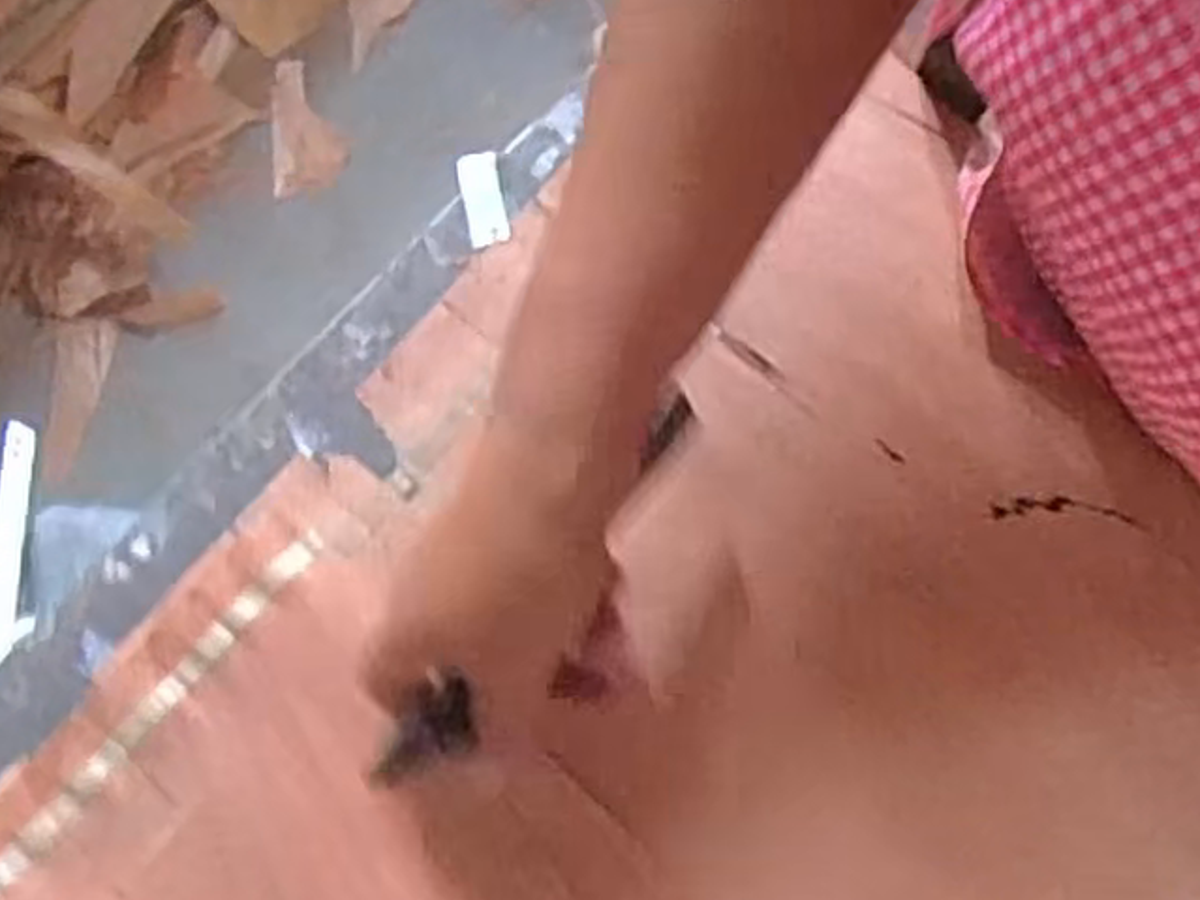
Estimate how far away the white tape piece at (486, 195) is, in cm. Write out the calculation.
Edges: (473, 153), (492, 246)
Actual span ~ 3.6 cm
Span in the image = sqrt((492 - 473)**2 + (246 - 153)**2) = 95 px
Focal length ~ 1260 px
Depth = focal length * actual span / span in the image = 1260 * 3.6 / 95 = 47.7 cm
